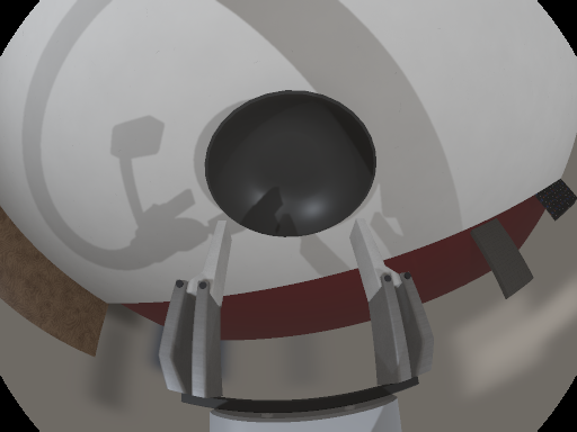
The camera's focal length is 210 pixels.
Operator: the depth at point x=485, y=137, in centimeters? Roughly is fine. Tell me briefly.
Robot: Point x=485, y=137 sits 19 cm from the camera.
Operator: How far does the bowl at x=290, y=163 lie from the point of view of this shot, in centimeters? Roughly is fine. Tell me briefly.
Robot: Looking through the camera, the bowl at x=290, y=163 is about 23 cm away.
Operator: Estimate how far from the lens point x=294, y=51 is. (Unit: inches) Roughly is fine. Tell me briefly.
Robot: Along the camera's viewing axis, point x=294, y=51 is 6 in out.
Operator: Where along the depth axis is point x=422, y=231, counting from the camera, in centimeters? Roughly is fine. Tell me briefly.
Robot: From the lens, point x=422, y=231 is about 33 cm away.
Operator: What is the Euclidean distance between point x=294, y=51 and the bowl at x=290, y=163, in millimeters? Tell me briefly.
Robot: A straight line from point x=294, y=51 to the bowl at x=290, y=163 would be 122 mm long.
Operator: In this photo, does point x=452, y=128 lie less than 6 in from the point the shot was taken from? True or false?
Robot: False.
